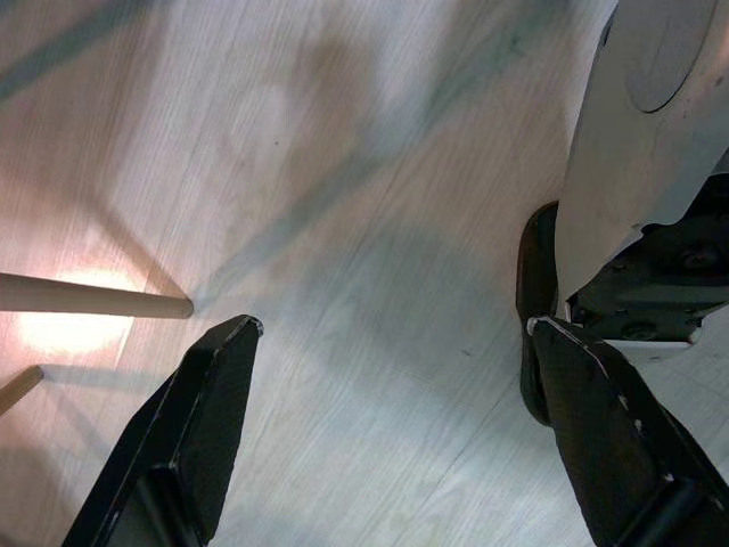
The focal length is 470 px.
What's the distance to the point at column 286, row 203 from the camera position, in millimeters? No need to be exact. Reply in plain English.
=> It's roughly 489 millimeters from the lens.
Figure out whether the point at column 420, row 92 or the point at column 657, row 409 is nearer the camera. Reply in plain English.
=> The point at column 657, row 409 is closest.
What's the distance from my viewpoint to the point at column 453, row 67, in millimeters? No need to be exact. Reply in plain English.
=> The depth is 432 millimeters.
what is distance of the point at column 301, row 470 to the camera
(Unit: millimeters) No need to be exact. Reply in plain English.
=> Estimated at 533 millimeters.
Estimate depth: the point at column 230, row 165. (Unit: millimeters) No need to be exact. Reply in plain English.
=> That's 494 millimeters.
